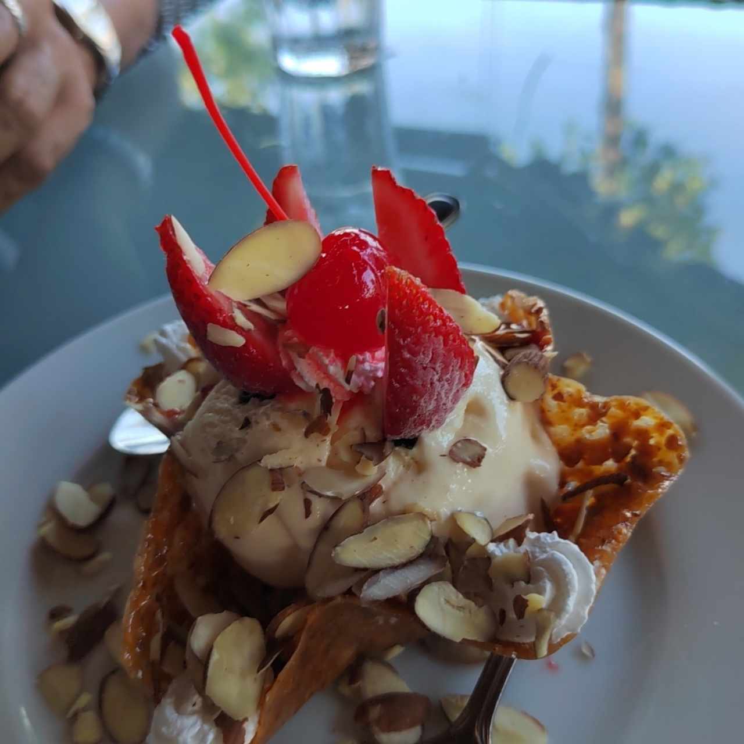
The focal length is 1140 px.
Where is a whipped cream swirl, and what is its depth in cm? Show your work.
Position in the image: (548, 583)
Edge pixels: (518, 641), (568, 540)
Span in the image = sqrt((568 - 518)^2 + (641 - 540)^2) = 113 px
Real span ≈ 2.0 cm
Depth = focal length * real span / span in the image = 1140 * 2.0 / 113 = 20.2 cm
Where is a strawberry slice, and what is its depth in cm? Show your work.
Position in the image: (221, 313)
Edge pixels: (156, 228), (274, 392)
Span in the image = sqrt((274 - 156)^2 + (392 - 228)^2) = 202 px
Real span ≈ 3.8 cm
Depth = focal length * real span / span in the image = 1140 * 3.8 / 202 = 21.4 cm
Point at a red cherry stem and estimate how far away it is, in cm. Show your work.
Position in the image: (220, 120)
Edge pixels: (174, 29), (276, 218)
Span in the image = sqrt((276 - 174)^2 + (218 - 29)^2) = 215 px
Real span ≈ 3.9 cm
Depth = focal length * real span / span in the image = 1140 * 3.9 / 215 = 20.7 cm
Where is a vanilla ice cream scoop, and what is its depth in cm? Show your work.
Position in the image: (400, 475)
Edge pixels: (188, 475), (554, 454)
Span in the image = sqrt((554 - 188)^2 + (475 - 454)^2) = 367 px
Real span ≈ 7.2 cm
Depth = focal length * real span / span in the image = 1140 * 7.2 / 367 = 22.4 cm
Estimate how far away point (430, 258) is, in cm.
22.9
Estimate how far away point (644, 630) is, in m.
0.23
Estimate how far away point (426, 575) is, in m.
0.21
